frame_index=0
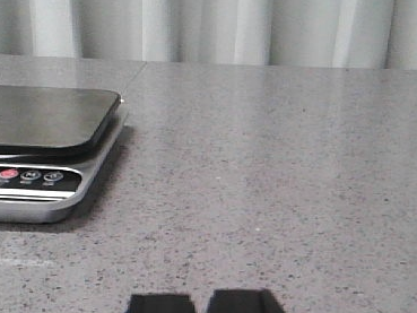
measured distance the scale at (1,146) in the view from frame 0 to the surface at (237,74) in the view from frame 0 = 0.417 m.
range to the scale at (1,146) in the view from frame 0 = 0.371 m.
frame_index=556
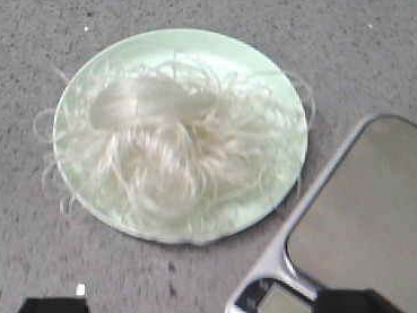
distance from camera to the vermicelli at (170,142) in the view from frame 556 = 0.338 m.
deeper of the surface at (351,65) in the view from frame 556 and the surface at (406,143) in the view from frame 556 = The surface at (351,65) in the view from frame 556.
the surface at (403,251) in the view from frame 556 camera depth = 0.350 m.
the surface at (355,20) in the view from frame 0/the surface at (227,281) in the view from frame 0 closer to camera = The surface at (227,281) in the view from frame 0.
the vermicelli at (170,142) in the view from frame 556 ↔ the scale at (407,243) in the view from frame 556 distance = 0.161 m.
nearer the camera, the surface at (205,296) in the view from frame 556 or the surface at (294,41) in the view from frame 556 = The surface at (205,296) in the view from frame 556.
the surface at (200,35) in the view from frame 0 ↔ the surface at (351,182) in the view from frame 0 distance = 0.433 m.
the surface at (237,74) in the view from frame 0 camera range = 0.736 m.
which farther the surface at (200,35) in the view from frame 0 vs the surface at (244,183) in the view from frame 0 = The surface at (200,35) in the view from frame 0.
